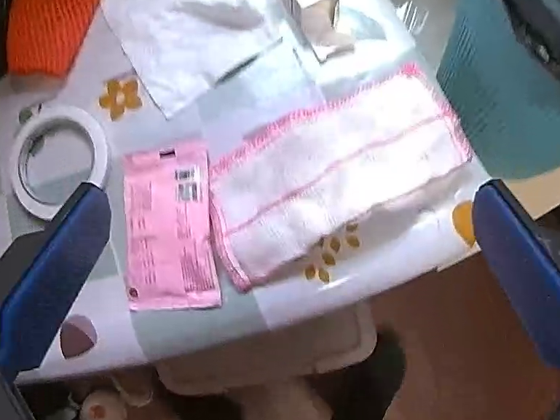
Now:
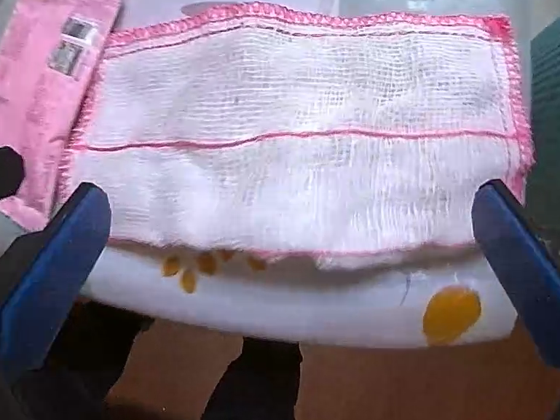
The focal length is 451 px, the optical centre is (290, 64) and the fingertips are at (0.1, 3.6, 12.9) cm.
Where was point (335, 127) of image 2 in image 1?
[361, 148]
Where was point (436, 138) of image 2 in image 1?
[408, 132]
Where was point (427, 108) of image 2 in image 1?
[396, 121]
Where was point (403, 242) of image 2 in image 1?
[419, 183]
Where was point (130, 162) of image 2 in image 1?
[265, 221]
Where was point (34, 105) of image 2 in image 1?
[180, 227]
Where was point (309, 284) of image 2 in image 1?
[386, 239]
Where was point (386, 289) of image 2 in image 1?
[426, 224]
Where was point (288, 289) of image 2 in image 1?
[377, 248]
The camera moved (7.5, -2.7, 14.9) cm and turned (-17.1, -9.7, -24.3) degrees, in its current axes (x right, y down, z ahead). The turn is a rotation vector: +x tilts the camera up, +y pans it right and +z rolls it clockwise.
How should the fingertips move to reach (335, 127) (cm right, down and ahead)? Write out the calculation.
Same point in image 1: (361, 148)
Lens distortion: small
With the camera's turn undone = (361, 148) rotated by (17.1, 9.7, 24.3) degrees = (424, 55)
Disparity in x = 424 - 335 = 89 px
Pixels from centre = 424 - 290 = 134 px
Depth = (focal length * move right - pixels from centre * move ahead) / disparity = (451 * 7.5 - 134 * 14.9) / 89 = (3382.5 - 1996.6) / 89 = 1385.9 / 89 = 15.6 cm
Right of the camera = (x - centre x) * depth / focal length = (335 - 290) * 15.6 / 451 = 1.6 cm
Down from the camera = (y - centre y) * depth / focal length = (127 - 64) * 15.6 / 451 = 2.2 cm
Offset = (right, down, depth) - fingertips = (1.6, 2.2, 15.6) - (0.1, 3.6, 12.9) = (1.5, -1.4, 2.7) cm
Is that point where the fingertips would close? no
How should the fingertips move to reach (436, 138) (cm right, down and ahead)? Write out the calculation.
Same point in image 1: (408, 132)
Lens distortion: small
With the camera's turn undone = (408, 132) rotated by (17.1, 9.7, 24.3) degrees = (477, 61)
Disparity in y = 61 - 138 = -77 px
Pixels from centre = 61 - 64 = -3 px
Depth = (focal length * move down - pixels from centre * move ahead) / disparity = (451 * (-2.7) - (-3) * 14.9) / (-77) = (-1217.7 - (-44.7)) / (-77) = -1173 / (-77) = 15.2 cm
Right of the camera ~ 5.2 cm
Down from the camera ~ 2.7 cm
Offset = (right, down, depth) - fingertips = (5.2, 2.7, 15.2) - (0.1, 3.6, 12.9) = (5.1, -0.9, 2.3) cm
Is that point where the fingertips would close? no
